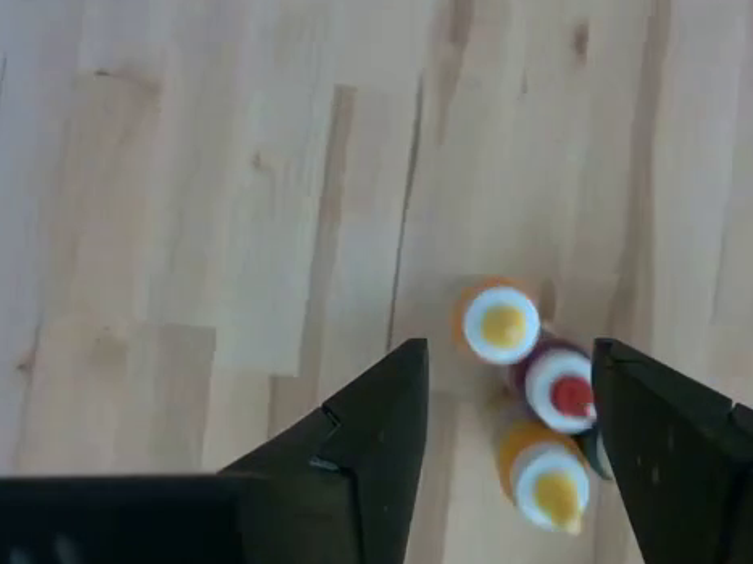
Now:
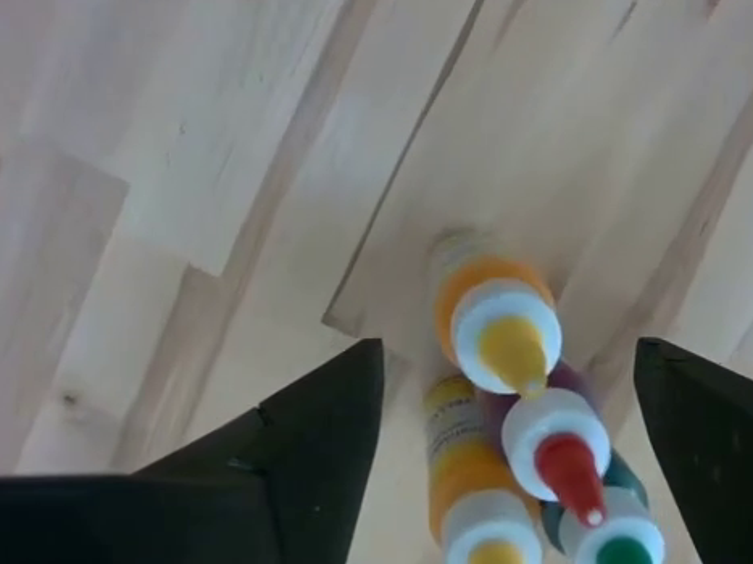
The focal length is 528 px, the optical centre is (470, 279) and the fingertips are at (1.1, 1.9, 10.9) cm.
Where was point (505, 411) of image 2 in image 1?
[523, 378]
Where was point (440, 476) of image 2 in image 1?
[503, 448]
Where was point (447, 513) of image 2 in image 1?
[511, 468]
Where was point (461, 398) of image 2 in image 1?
[504, 401]
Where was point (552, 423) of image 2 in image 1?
[554, 369]
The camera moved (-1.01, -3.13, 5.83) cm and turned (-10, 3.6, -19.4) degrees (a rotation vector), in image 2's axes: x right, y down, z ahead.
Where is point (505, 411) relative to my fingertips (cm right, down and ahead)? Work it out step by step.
Same point in image 1: (523, 378)
Lens distortion: small
Corrected for the turn = (523, 378) rotated by (10, -3.6, 19.4) degrees = (470, 292)
Parallax in y = 292 − 411 = -119 px
Pixels from centre = 292 − 279 = 13 px
Depth = (focal length × move down − pixels from centre × move ahead) ÷ parallax = (528 × (-3.13) − 13 × 5.83) ÷ (-119) = (-1652.64 − 75.79) ÷ (-119) = -1728.43 ÷ (-119) = 14.5 cm
Right of the camera = (x − centre x) × depth ÷ focal length = (505 − 470) × 14.5 ÷ 528 = 1.0 cm
Down from the camera = (y − centre y) × depth ÷ focal length = (411 − 279) × 14.5 ÷ 528 = 3.6 cm
Offset = (right, down, depth) − fingertips = (1.0, 3.6, 14.5) − (1.1, 1.9, 10.9) = (-0.1, 1.7, 3.6) cm
Would closing now pinch that exact spot? no
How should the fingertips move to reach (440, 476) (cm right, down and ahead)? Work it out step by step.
Same point in image 1: (503, 448)
Lens distortion: small
Corrected for the turn = (503, 448) rotated by (10, -3.6, 19.4) degrees = (429, 348)
Parallax in y = 348 − 476 = -128 px
Pixels from centre = 348 − 279 = 69 px
Depth = (focal length × move down − pixels from centre × move ahead) ÷ parallax = (528 × (-3.13) − 69 × 5.83) ÷ (-128) = (-1652.64 − 402.27) ÷ (-128) = -2054.91 ÷ (-128) = 16.1 cm
Right of the camera = (x − centre x) × depth ÷ focal length = (440 − 470) × 16.1 ÷ 528 = -0.9 cm
Down from the camera = (y − centre y) × depth ÷ focal length = (476 − 279) × 16.1 ÷ 528 = 6.0 cm
Offset = (right, down, depth) − fingertips = (-0.9, 6.0, 16.1) − (1.1, 1.9, 10.9) = (-2.0, 4.1, 5.2) cm
Would closing now pinch that exact spot? no
